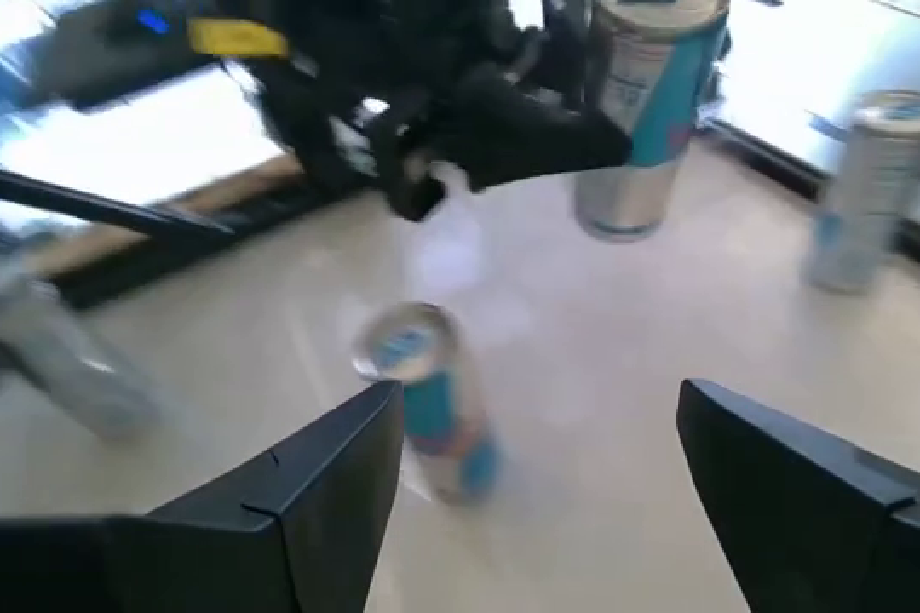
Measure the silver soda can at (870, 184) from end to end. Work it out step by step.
Actual size ≈ 14.2 cm
Endpoints: (818, 285), (918, 92)
Size in the image = √((918 − 818)² + (285 − 92)²) = 217 px
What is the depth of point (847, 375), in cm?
37.3
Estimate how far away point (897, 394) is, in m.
0.357
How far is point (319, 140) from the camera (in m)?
0.571
